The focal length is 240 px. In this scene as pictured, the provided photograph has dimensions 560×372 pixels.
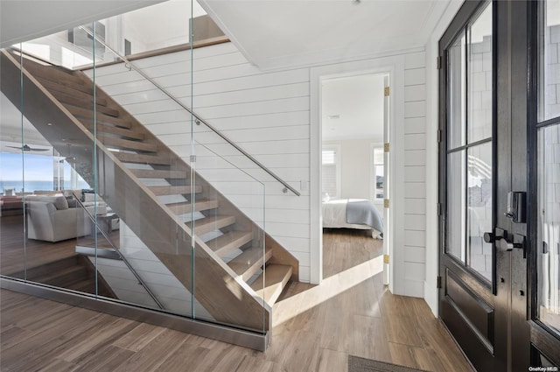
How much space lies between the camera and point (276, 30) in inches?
86.8

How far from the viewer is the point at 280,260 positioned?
2.82 metres

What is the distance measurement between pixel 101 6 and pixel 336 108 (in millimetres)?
4093

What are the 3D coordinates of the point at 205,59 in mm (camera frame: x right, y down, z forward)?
(-919, -1547, 3004)

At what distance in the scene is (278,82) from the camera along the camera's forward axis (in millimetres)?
2764

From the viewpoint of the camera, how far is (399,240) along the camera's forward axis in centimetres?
244

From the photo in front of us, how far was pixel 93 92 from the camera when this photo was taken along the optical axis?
7.38ft

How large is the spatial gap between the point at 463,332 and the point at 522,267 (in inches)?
31.8

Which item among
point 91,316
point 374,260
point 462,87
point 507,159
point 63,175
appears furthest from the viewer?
point 374,260

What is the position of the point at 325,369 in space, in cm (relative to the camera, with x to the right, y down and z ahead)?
(27, 110, 147)

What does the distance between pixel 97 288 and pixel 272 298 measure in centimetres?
160

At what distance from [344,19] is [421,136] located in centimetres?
128

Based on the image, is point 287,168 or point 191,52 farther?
point 287,168

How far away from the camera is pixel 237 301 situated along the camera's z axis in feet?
5.71

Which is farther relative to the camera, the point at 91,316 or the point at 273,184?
the point at 273,184

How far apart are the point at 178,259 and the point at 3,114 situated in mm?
2763

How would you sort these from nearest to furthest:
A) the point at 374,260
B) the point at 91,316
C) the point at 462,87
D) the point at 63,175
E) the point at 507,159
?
the point at 507,159 → the point at 462,87 → the point at 91,316 → the point at 63,175 → the point at 374,260

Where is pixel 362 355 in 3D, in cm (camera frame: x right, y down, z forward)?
(54, 110, 159)

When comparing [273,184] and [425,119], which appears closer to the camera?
[425,119]

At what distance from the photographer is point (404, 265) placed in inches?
96.3

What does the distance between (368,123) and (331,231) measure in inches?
116

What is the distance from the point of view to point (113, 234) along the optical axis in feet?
7.35

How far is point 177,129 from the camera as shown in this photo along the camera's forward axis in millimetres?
2227
